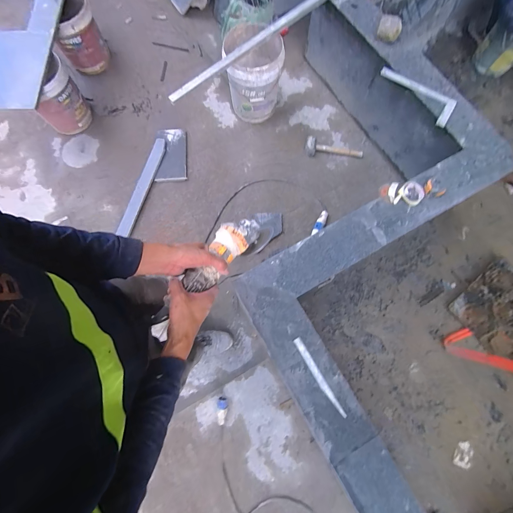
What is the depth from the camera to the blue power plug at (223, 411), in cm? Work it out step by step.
Opposite edges: (222, 396), (222, 425)
True span across the line of sight ≈ 13.9 cm
Span in pixels = 425 − 396 = 29 px
Focal length ≈ 270 px
Distance = focal length × true span ÷ span in pixels = 270 × 13.9 ÷ 29 = 129.4 cm
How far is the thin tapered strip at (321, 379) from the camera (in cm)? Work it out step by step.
Opposite edges: (295, 338), (344, 418)
True span across the line of sight ≈ 32.3 cm
Span in pixels = √((344 − 295)² + (418 − 338)²) = 94 px
Distance = focal length × true span ÷ span in pixels = 270 × 32.3 ÷ 94 = 92.8 cm
